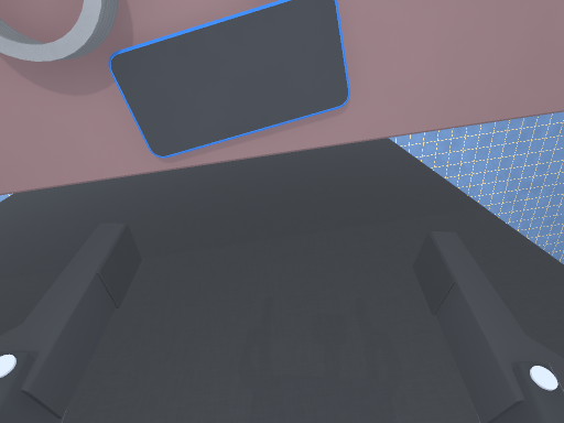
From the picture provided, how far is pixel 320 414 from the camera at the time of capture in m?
0.303

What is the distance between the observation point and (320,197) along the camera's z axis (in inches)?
27.60

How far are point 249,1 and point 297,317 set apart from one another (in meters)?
0.352

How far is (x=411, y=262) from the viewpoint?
47.6cm

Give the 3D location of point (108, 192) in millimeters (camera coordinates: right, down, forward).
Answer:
(-507, -56, 899)

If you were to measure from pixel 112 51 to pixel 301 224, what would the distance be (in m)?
0.453

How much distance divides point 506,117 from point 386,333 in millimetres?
262

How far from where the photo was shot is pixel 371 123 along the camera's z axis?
245mm

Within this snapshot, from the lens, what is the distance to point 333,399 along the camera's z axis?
314 mm

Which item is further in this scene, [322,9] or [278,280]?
[278,280]

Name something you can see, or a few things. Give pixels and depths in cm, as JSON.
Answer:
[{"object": "phone", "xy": [235, 75], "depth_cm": 21.3}]

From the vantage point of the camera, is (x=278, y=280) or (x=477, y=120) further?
(x=278, y=280)

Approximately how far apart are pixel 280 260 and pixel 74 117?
36.5 cm

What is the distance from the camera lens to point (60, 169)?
0.244 metres

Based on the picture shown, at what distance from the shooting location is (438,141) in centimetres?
122.5

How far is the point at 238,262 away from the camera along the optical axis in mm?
531

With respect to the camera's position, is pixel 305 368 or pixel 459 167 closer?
pixel 305 368

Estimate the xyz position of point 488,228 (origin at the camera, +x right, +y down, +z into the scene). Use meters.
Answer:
(0.353, 0.029, 0.525)
